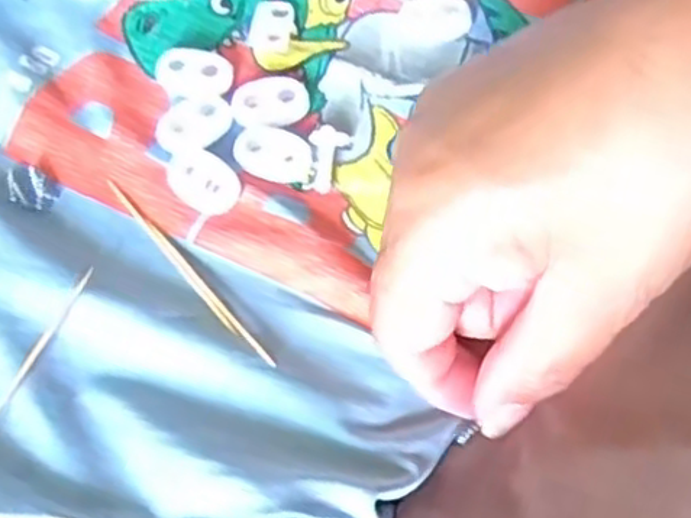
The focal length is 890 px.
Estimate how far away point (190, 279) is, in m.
0.245
